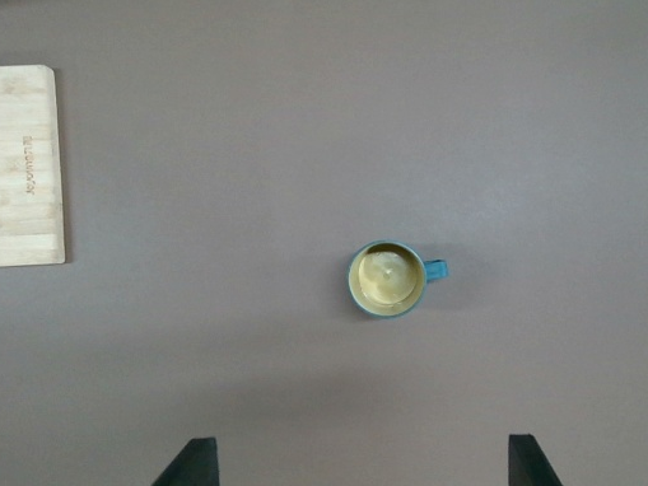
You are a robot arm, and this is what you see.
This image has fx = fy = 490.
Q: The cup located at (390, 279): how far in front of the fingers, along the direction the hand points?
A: ~42.3 centimeters.
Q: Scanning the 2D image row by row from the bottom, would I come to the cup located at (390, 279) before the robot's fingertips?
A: No.
